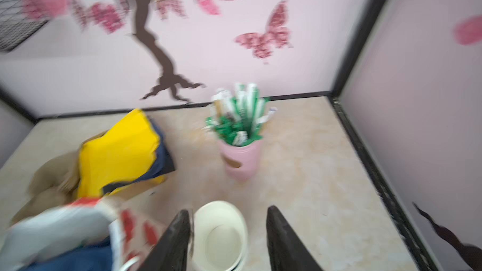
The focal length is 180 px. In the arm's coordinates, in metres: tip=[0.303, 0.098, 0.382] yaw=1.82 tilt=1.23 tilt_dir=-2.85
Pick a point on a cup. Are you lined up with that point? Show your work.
Cup: at (221, 234)
Where the gripper would land, going straight down: (242, 265)
Offset right in the picture: about -0.040 m
Offset up in the picture: about 0.050 m
Picture right, in the arm's axes = (cos(yaw), sin(yaw)) = (cos(1.82), sin(1.82)) = (-0.247, 0.969)
Picture up, in the arm's axes = (-sin(yaw), cos(yaw)) = (-0.969, -0.247)
Move = offset right * picture right + offset up * picture up = -0.040 * (-0.247, 0.969) + 0.050 * (-0.969, -0.247) = (-0.039, -0.051) m
Goal = tip + move = (0.303, 0.098) + (-0.039, -0.051) = (0.264, 0.047) m
Length of the move = sqrt((-0.039)^2 + (-0.051)^2) = 0.064 m
Lined up (within 0.02 m)? 0.064 >= 0.02, so no
